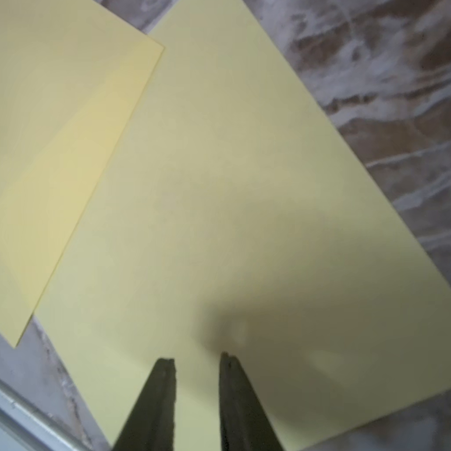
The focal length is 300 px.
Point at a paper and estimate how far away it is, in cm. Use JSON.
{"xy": [243, 245], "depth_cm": 10.4}
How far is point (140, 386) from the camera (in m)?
0.12
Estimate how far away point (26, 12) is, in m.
0.12
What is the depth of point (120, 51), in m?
0.11
